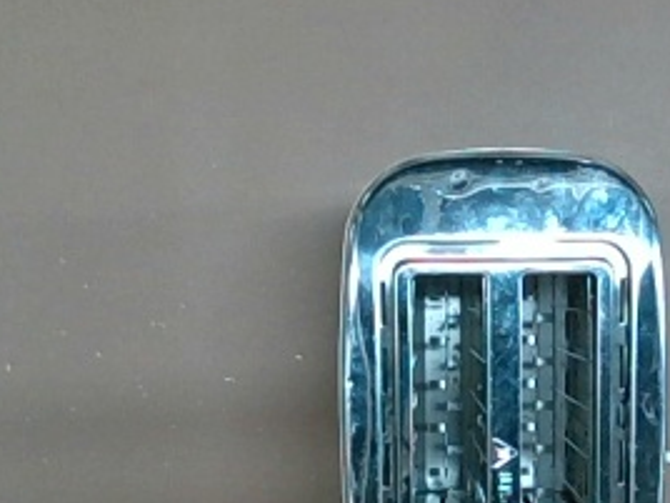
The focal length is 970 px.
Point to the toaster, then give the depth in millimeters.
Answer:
(498, 406), 447 millimeters

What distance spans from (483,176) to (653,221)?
0.08 m

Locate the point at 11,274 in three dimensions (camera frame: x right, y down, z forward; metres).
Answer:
(-0.209, 0.017, 0.653)

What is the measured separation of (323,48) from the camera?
64.3cm

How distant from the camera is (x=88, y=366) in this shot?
64.7 cm

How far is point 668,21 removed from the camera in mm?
626

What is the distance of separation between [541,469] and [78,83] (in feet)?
1.25

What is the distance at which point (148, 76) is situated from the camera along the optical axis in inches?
25.65

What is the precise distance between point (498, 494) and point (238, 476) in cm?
24.0

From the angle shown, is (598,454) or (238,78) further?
(238,78)

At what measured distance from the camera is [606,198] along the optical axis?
446mm

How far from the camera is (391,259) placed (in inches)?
17.75

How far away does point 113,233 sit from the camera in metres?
0.65

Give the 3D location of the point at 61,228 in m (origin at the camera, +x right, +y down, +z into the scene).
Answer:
(-0.176, -0.012, 0.652)

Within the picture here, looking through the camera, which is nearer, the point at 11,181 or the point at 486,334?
the point at 486,334

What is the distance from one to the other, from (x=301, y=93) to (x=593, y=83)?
0.618 feet

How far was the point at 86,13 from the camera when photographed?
0.66 meters

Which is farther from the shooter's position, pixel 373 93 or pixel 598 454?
pixel 373 93
